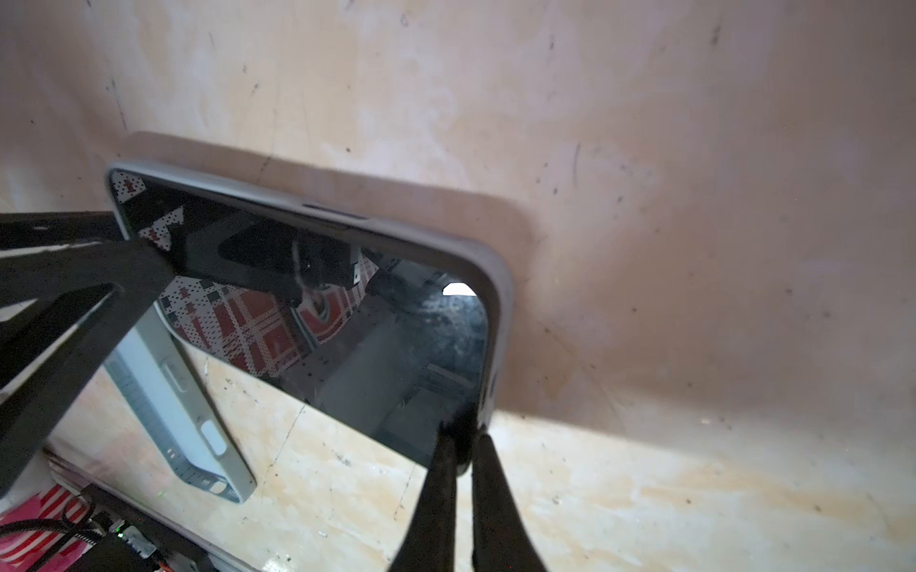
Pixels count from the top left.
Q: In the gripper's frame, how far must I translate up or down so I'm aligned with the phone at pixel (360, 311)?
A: up: 39 mm
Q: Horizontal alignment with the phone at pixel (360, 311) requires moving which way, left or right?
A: left
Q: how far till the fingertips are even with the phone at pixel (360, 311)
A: ~16 mm
